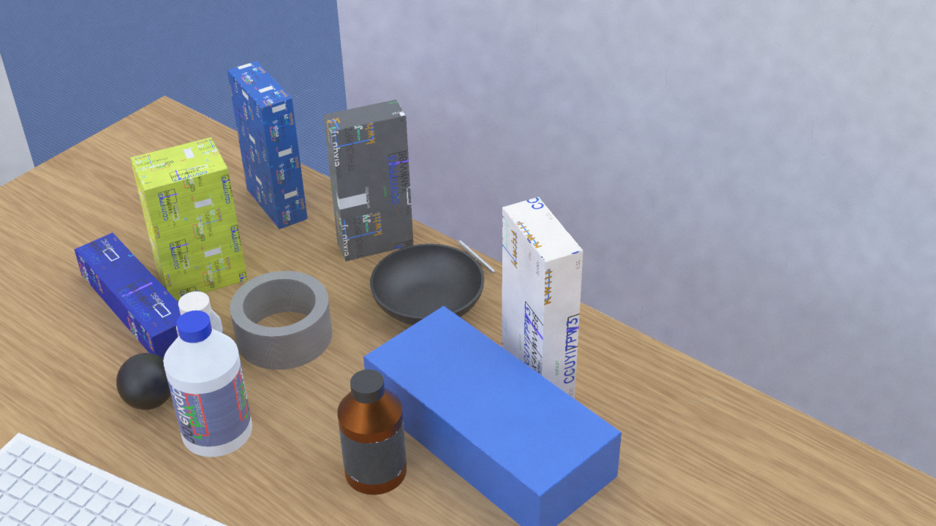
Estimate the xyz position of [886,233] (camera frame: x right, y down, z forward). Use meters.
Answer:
(0.505, -0.036, 1.468)

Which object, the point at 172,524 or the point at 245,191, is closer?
the point at 172,524

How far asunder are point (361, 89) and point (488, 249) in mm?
332

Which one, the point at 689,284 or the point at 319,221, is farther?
the point at 689,284

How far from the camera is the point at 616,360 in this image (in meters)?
1.269

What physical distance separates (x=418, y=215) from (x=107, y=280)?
2.635 ft

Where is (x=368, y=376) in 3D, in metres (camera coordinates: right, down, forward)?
(-0.088, 0.101, 1.087)

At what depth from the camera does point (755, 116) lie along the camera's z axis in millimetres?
1503

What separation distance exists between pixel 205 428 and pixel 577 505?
35.6 cm

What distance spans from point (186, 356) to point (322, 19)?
222.1cm

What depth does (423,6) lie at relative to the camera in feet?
5.840

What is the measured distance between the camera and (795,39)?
1410 mm

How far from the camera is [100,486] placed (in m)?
1.130

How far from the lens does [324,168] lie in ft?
8.827

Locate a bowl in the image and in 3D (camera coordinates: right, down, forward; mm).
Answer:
(426, 282), at (-46, 22, 1363)

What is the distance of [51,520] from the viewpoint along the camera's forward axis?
1100mm

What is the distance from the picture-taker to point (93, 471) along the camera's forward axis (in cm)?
114.7

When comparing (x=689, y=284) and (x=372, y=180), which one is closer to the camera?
(x=372, y=180)
